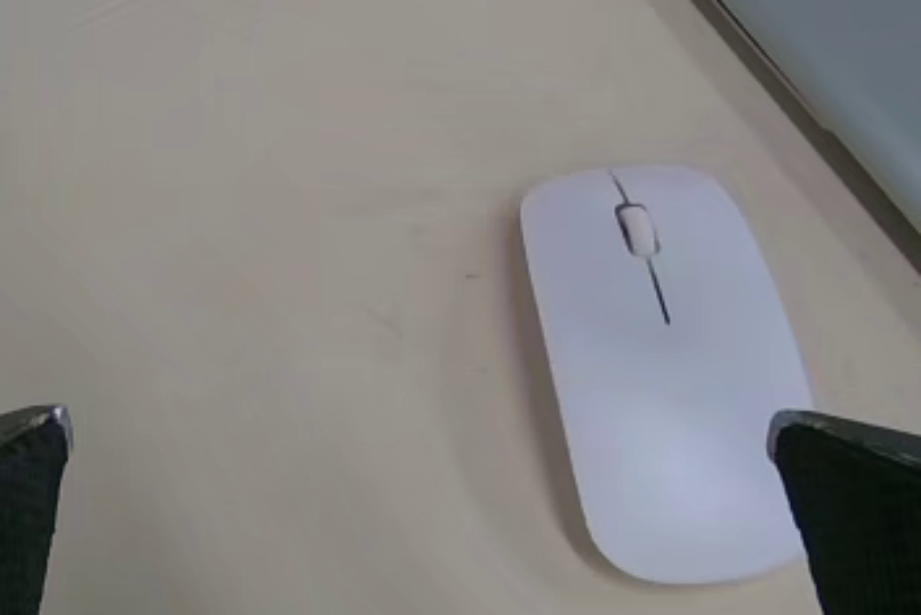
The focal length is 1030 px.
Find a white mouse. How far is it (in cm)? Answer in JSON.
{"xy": [671, 344], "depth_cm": 22.9}
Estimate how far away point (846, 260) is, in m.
0.24
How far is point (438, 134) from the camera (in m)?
0.28
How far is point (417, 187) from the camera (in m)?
0.27
